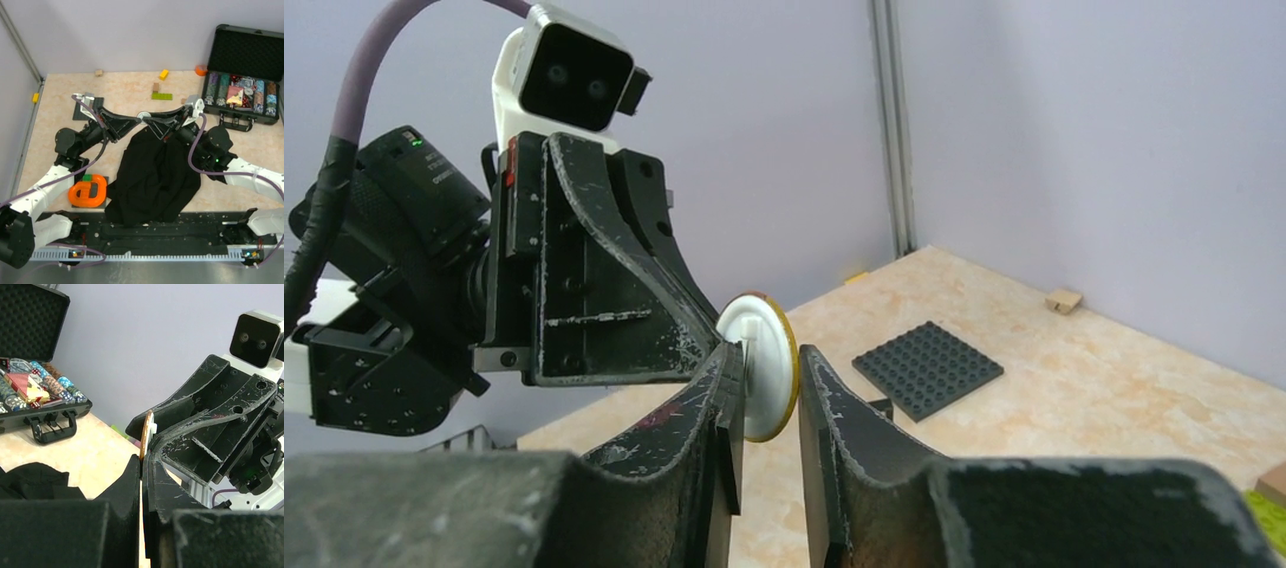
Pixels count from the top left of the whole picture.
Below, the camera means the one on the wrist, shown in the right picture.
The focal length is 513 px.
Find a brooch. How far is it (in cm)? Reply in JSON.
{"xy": [763, 324], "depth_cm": 14.5}
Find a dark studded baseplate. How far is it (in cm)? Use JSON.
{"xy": [926, 366], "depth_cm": 61.0}
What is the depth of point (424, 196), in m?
0.236
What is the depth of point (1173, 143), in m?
0.502
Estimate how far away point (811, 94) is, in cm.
75.4
